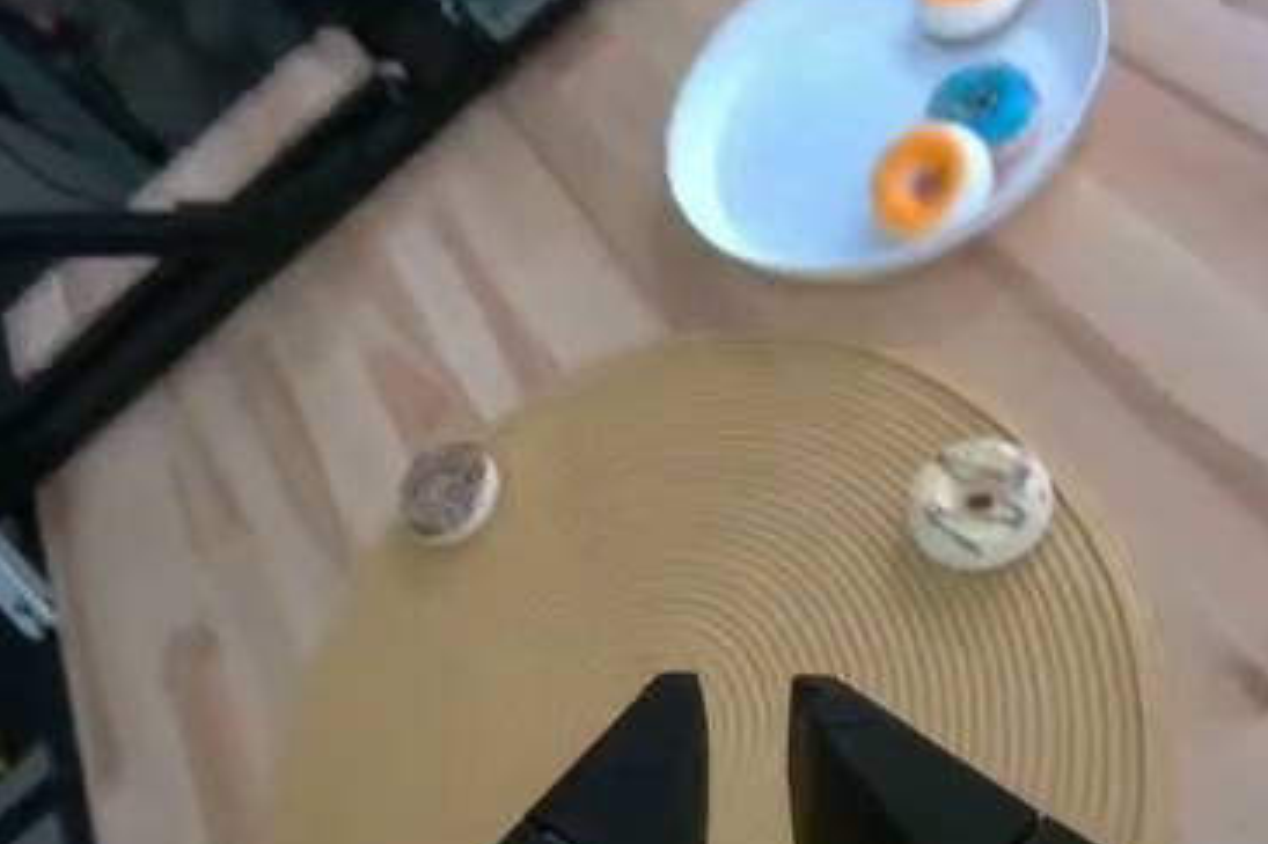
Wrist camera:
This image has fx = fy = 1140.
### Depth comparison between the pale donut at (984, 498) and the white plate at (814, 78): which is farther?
white plate

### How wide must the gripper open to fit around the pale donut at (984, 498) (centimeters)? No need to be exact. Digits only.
5

